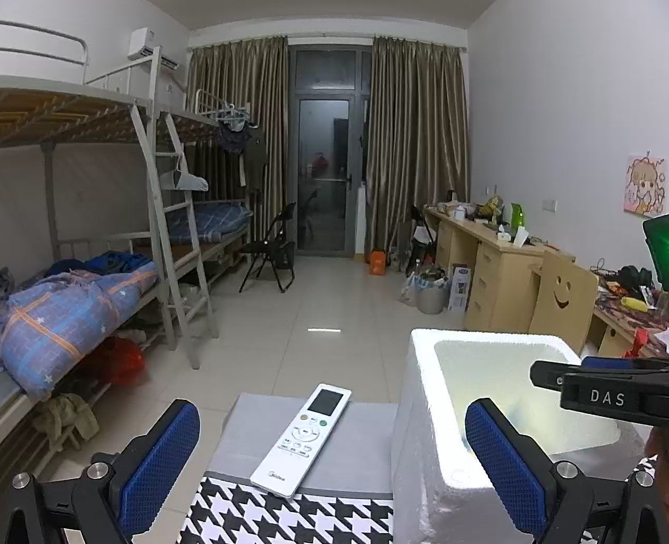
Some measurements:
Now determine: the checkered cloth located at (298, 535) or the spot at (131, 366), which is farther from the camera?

The spot at (131, 366).

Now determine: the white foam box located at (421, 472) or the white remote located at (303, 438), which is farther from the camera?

The white remote.

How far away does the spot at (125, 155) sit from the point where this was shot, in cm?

237.6 cm.

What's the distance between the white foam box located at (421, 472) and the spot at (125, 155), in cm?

319.6 cm.

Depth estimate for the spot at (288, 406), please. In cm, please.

40.8 cm.

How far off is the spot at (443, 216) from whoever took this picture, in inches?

105.3 in.

